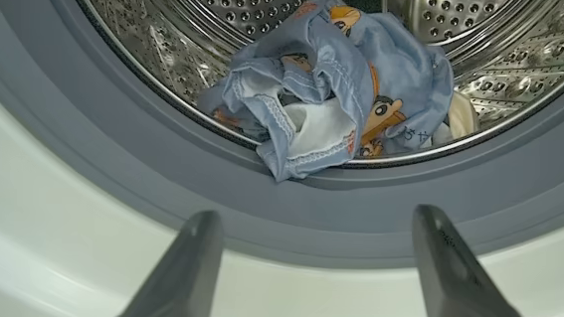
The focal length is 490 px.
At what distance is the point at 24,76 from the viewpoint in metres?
0.195

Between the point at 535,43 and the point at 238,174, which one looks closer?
the point at 238,174

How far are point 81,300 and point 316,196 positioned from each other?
0.134 metres

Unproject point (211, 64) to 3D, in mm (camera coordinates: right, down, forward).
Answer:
(-79, -106, 546)

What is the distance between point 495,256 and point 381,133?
0.377 feet

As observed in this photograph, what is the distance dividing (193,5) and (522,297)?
0.461 meters

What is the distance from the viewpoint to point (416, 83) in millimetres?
311

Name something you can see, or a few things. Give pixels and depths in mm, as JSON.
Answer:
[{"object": "grey rubber seal", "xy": [13, 78], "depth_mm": 194}]

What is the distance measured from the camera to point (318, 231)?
236 mm

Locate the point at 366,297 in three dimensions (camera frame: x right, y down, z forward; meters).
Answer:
(0.046, 0.075, 0.258)

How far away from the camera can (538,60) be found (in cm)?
45.0

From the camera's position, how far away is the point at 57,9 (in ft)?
0.700

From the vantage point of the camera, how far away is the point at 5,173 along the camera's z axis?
0.723ft

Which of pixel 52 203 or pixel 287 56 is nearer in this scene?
pixel 52 203

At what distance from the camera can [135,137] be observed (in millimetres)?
230

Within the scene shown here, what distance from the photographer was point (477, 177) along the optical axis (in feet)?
0.803

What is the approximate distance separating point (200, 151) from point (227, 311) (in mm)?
91

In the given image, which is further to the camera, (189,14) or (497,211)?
(189,14)
